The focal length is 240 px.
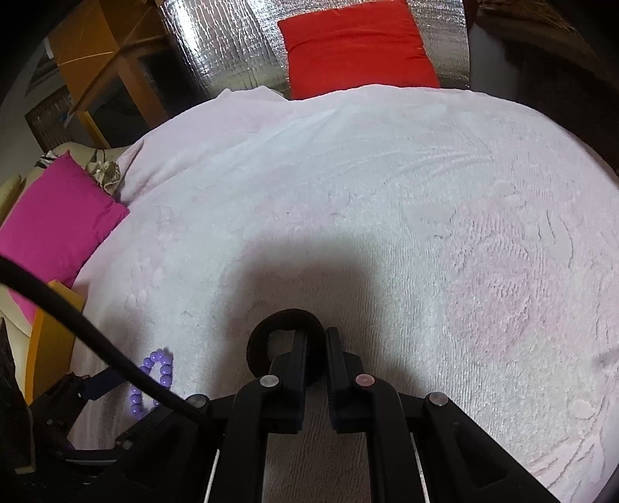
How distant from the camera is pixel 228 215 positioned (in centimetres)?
21.4

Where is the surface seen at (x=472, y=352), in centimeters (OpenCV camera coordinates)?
(8.1, 4.1, 9.6)

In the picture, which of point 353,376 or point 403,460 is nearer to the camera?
point 403,460

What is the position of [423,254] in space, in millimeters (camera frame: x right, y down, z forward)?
(68, -11, 135)

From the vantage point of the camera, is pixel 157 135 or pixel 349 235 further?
pixel 157 135

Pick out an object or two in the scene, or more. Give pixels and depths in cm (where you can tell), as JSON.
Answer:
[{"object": "black fabric ring", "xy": [288, 323]}, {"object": "bracelet", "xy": [154, 377]}, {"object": "towel", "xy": [425, 213], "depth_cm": 15.1}, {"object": "black cable", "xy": [96, 341]}]

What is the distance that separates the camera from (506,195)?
0.14m

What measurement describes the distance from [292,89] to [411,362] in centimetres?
66.3

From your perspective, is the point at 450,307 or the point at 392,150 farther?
the point at 392,150

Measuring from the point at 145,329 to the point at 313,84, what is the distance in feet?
2.03

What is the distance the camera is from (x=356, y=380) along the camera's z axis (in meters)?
0.08

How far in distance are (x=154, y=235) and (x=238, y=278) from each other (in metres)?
0.17

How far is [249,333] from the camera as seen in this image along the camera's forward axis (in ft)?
0.46

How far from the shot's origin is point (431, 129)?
8.62 inches

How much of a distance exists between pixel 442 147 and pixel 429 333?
194 millimetres

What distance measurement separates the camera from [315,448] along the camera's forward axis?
9.3 cm

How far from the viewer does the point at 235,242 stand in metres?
0.19

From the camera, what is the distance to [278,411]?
68 mm
